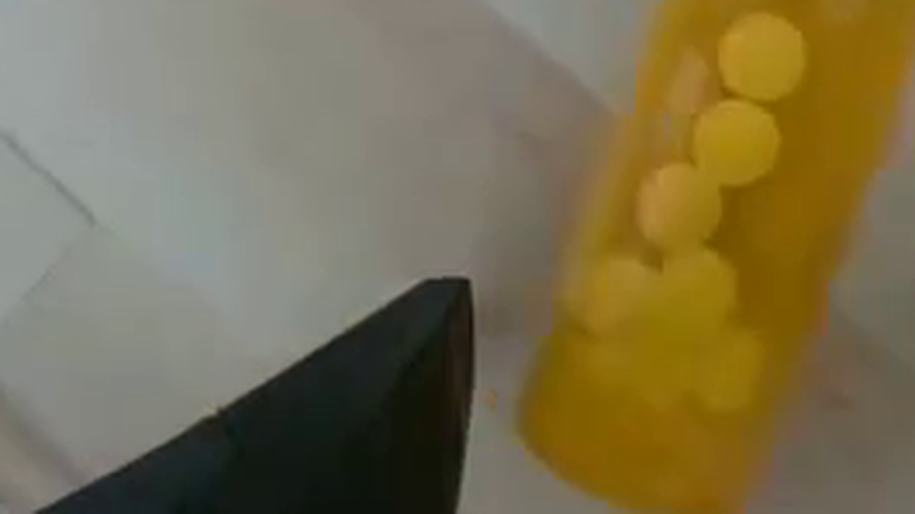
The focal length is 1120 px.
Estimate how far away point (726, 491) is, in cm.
10.3
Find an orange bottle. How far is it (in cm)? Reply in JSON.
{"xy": [754, 163], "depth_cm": 9.4}
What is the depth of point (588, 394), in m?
0.098
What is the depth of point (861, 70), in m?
0.096
